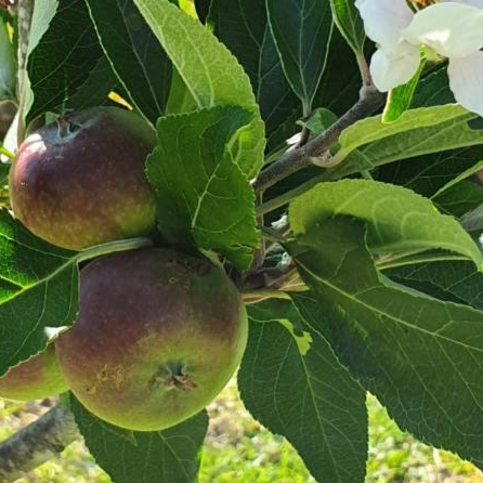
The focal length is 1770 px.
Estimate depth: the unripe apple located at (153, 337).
approx. 46.3 centimeters
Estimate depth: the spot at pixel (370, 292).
approx. 46.2 centimeters
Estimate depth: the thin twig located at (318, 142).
approx. 45.4 centimeters
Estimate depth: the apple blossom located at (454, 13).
approx. 39.1 centimeters
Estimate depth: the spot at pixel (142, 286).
approx. 46.3 centimeters
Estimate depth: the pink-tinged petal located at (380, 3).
approx. 40.2 centimeters
